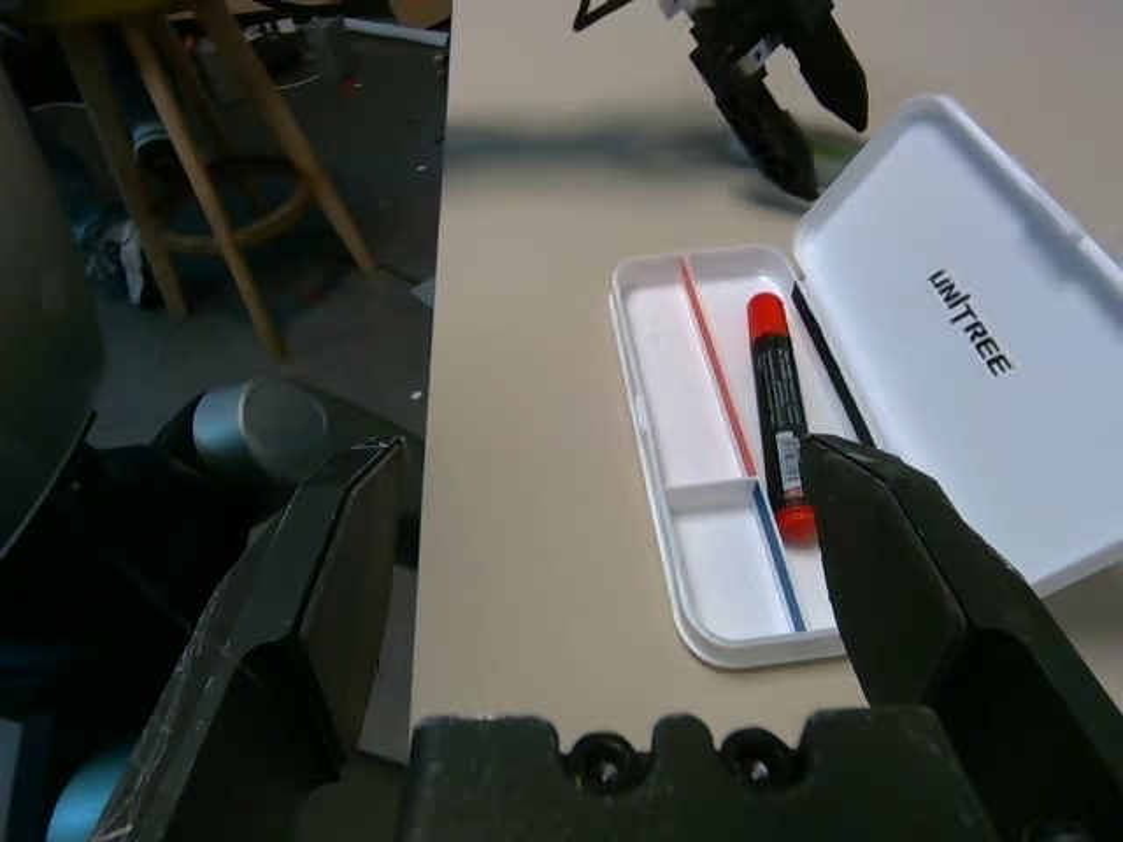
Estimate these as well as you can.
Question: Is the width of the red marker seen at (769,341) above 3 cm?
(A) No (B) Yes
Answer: A

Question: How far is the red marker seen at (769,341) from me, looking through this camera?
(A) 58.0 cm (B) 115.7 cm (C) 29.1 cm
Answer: C

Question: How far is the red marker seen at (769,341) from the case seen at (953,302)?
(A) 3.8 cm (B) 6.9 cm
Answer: B

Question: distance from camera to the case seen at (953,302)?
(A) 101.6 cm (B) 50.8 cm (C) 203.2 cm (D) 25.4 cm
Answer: D

